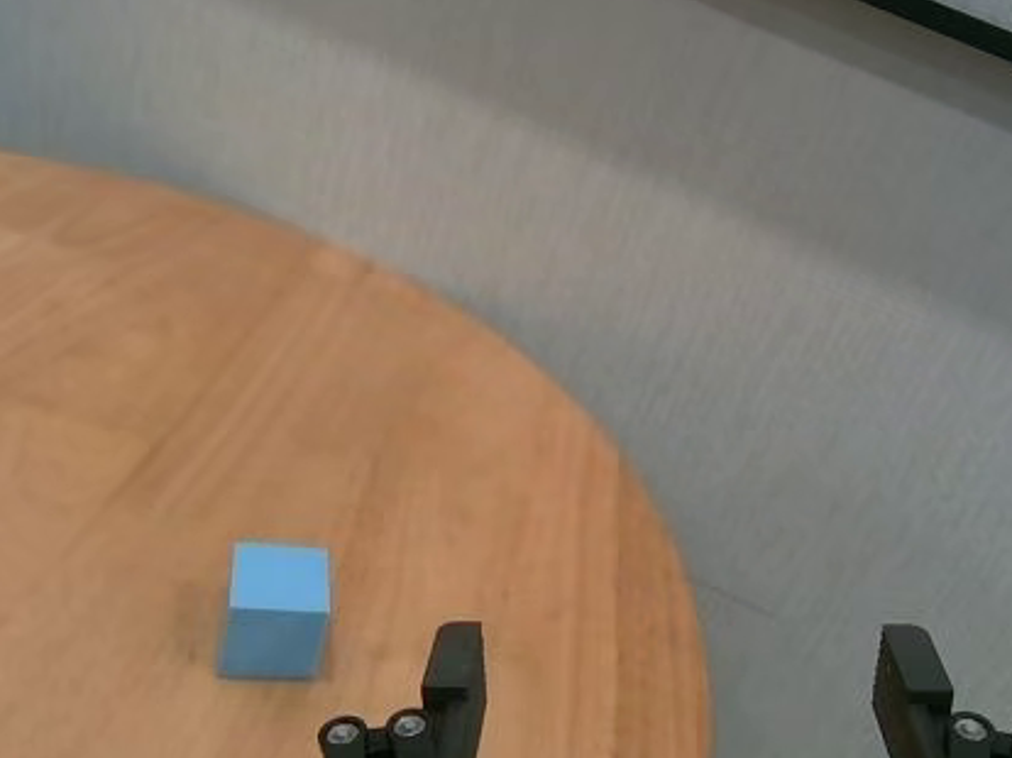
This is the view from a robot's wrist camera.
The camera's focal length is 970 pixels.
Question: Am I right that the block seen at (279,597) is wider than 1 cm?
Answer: yes

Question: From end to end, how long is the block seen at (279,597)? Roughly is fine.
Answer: 4 cm

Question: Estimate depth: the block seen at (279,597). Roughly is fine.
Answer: 30 cm

